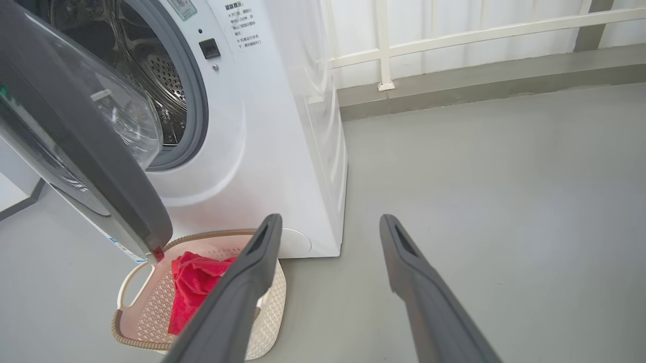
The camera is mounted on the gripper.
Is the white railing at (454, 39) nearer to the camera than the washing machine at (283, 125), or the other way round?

The washing machine.

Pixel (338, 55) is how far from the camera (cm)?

112.0 cm.

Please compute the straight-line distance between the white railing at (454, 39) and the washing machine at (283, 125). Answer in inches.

40.9 in.

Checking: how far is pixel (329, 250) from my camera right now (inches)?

21.4 in.

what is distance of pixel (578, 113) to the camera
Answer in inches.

31.5 in.

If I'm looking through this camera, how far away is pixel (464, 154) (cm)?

78.2 cm.

